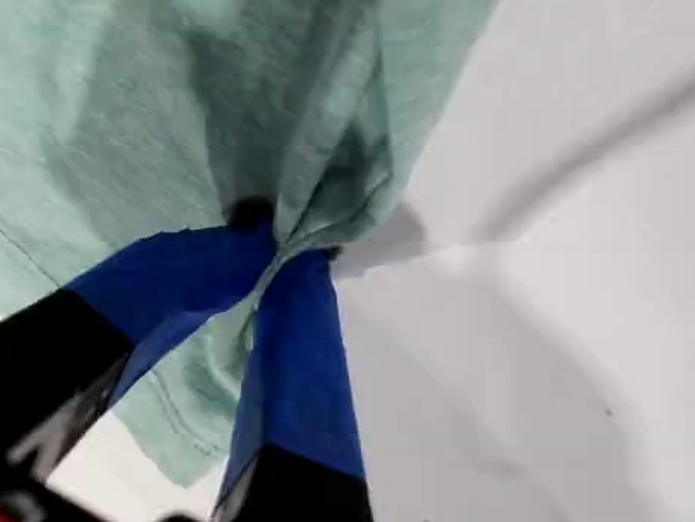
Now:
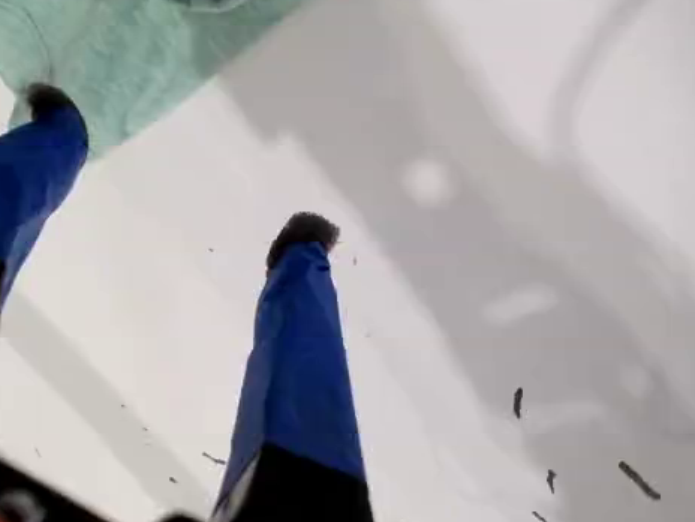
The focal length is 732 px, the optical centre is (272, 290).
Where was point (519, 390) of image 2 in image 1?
hidden
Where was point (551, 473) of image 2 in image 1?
out of view
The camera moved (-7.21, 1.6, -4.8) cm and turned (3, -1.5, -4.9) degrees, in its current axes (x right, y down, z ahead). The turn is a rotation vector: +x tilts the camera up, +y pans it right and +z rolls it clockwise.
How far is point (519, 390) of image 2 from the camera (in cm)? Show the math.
Same point in image 1: hidden, so can't triangulate
Depth ~ 21.8 cm
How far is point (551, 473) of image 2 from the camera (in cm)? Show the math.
Same point in image 1: out of view, so can't triangulate
Depth ~ 23.0 cm
